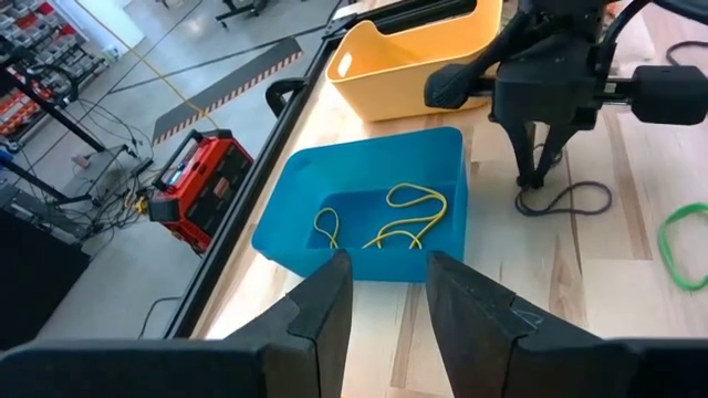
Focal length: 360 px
Input: What's the sideways correction so the jaws line up with the blue basket at x=340, y=177?
1: 30 mm to the left
2: 30 mm to the right
Output: 1
Input: fingertips—the yellow basket at x=360, y=76 distance?
1: 154 mm
2: 337 mm
3: 104 mm
4: 228 mm
Output: 2
Input: how far is the blue basket at x=340, y=177 in front of gripper along the direction its pointing
1: 167 mm
2: 285 mm
Output: 2
